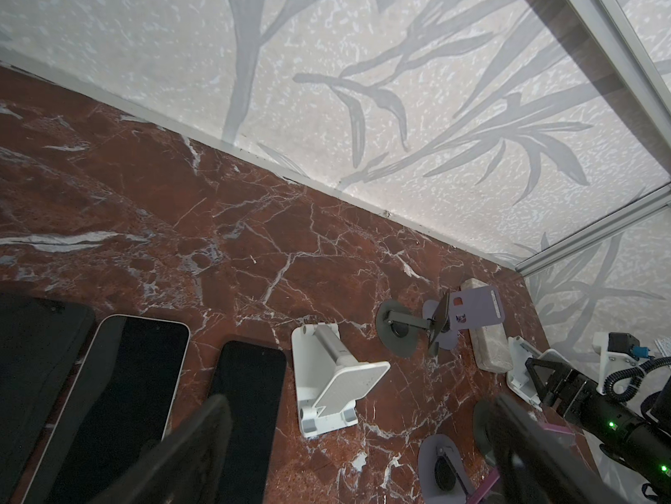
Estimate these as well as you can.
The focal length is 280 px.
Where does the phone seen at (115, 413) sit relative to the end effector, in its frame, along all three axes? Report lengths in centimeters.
left: 19.7; down: 12.5; forward: 8.5

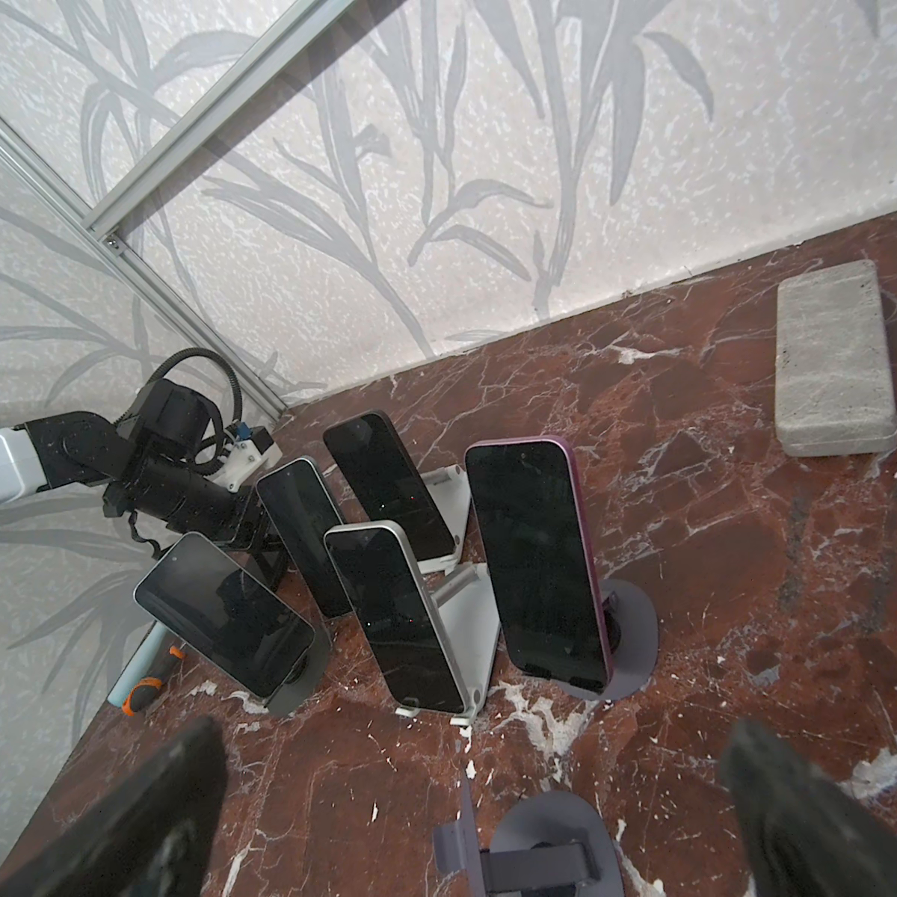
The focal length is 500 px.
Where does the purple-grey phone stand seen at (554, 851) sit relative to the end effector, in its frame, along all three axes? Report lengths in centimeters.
right: 4.5; down: 21.5; forward: 9.2

